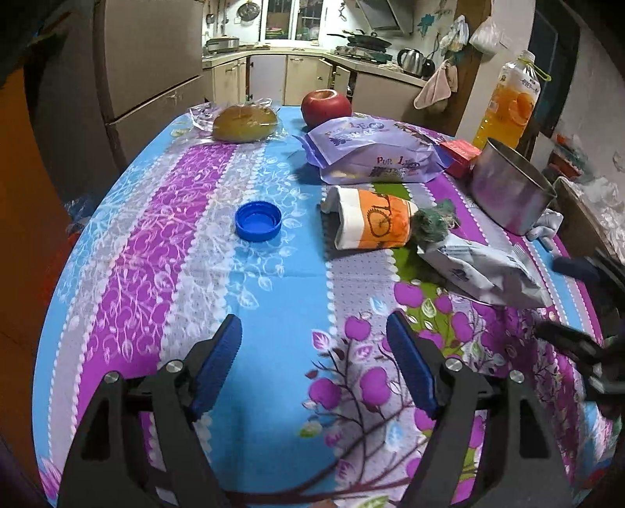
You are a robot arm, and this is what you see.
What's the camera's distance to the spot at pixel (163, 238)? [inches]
7.2 inches

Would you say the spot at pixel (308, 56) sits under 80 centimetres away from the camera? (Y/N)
N

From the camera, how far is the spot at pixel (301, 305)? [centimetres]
16.2 centimetres

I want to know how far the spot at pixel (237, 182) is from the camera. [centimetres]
23.9 centimetres

